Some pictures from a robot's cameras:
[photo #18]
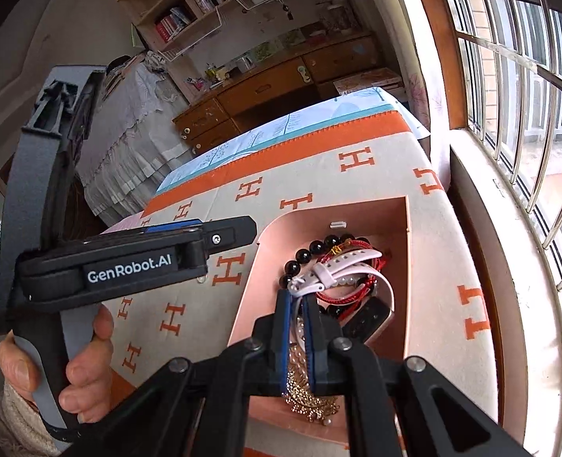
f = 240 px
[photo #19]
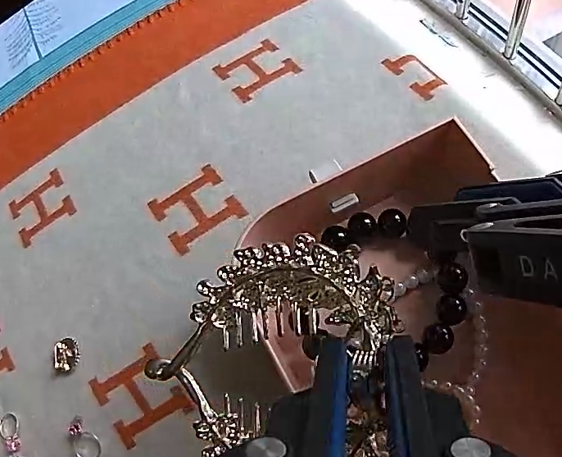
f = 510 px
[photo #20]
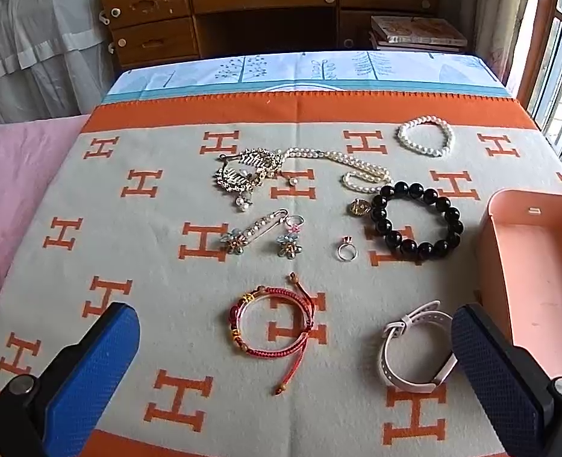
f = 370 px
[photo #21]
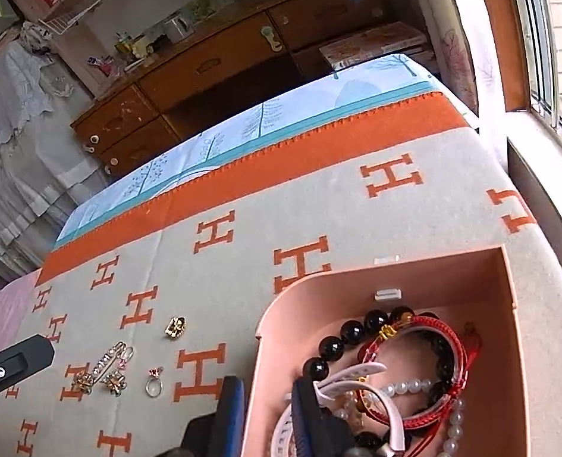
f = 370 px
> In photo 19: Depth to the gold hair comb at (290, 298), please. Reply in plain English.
6.0 in, roughly.
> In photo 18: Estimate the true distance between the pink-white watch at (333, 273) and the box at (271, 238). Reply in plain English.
Around 4.0 in, point to point.
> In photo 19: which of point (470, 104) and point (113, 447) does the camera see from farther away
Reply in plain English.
It would be point (470, 104).
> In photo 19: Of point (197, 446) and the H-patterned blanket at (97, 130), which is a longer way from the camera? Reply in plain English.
The more distant is the H-patterned blanket at (97, 130).
